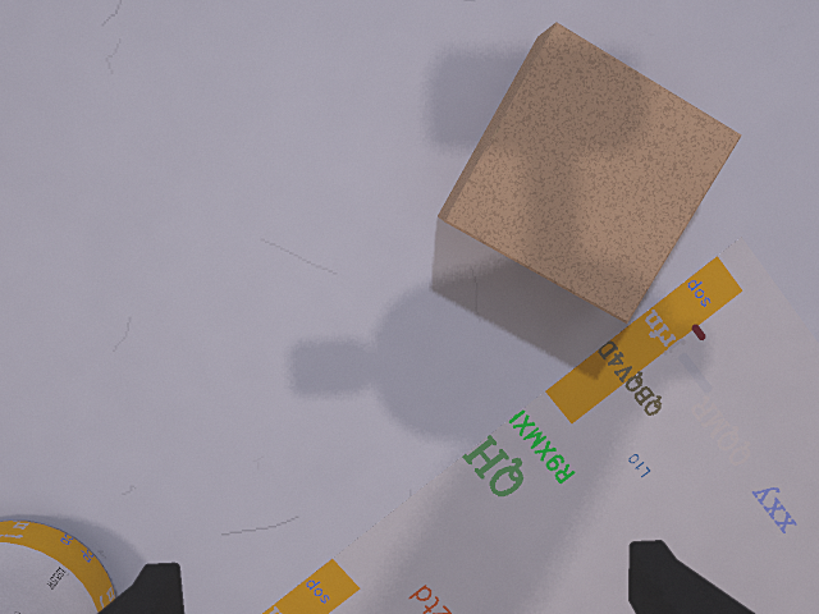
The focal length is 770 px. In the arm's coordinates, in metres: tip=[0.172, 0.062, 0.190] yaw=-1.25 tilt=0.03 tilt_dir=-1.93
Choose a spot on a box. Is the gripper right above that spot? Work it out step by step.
Box: at (588, 173)
Spot straight below the gripper: (390, 377)
Gap right in the image ≈ 0.061 m
Gap up in the image ≈ 0.068 m
Image right, in the arm's axes = (cos(yaw), sin(yaw)) = (cos(-1.25), sin(-1.25)) = (0.315, -0.949)
Image up, in the arm's axes = (-sin(yaw), cos(yaw)) = (0.949, 0.315)
Move = gap right · image right + gap up · image up = 0.061 · (0.315, -0.949) + 0.068 · (0.949, 0.315) = (0.084, -0.036) m
Goal = tip + move = (0.172, 0.062) + (0.084, -0.036) = (0.256, 0.026) m
Distance to move = √(0.084² + (-0.036)²) = 0.091 m
Lined up (within 0.02 m)? 0.091 ≥ 0.02, so no
